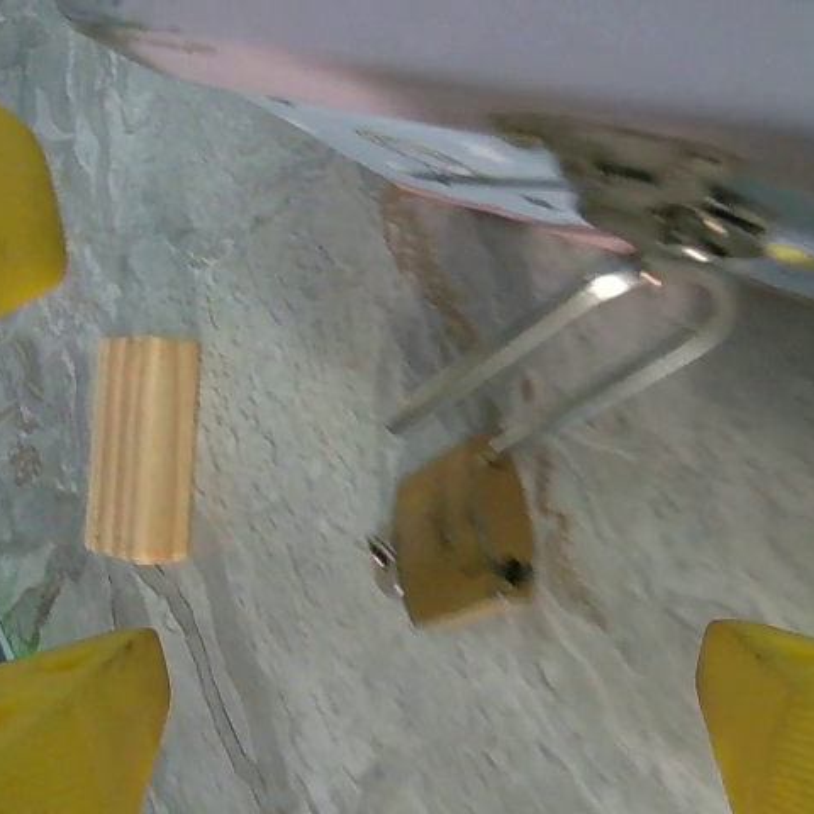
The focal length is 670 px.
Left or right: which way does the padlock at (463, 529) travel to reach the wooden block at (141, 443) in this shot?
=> left
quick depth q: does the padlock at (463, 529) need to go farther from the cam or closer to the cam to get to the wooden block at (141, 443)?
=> farther
